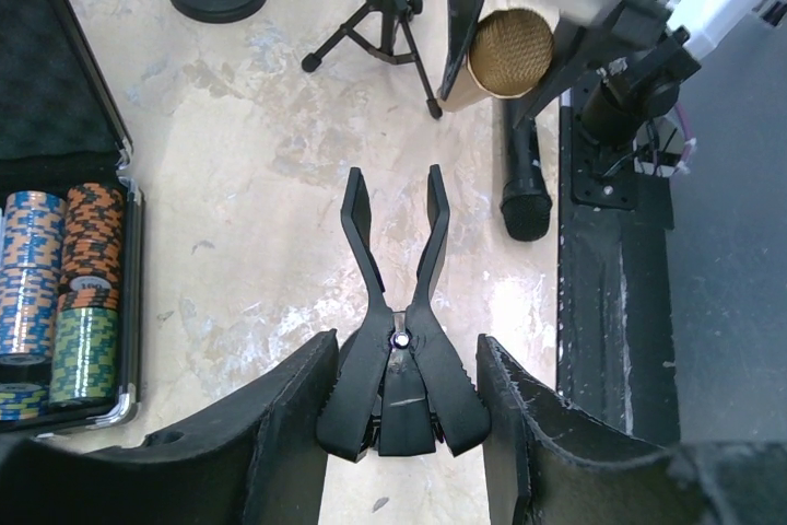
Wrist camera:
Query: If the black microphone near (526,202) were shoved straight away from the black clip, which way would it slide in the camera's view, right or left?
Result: Right.
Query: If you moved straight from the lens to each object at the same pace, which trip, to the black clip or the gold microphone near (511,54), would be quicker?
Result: The black clip.
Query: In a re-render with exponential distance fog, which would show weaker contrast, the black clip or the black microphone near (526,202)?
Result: The black microphone.
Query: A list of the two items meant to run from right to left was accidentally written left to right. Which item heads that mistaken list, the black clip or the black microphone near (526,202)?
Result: The black clip.
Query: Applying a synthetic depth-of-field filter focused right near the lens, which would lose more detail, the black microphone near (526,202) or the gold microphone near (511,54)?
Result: The black microphone.
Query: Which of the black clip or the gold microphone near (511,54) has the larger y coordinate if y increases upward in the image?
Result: The gold microphone.
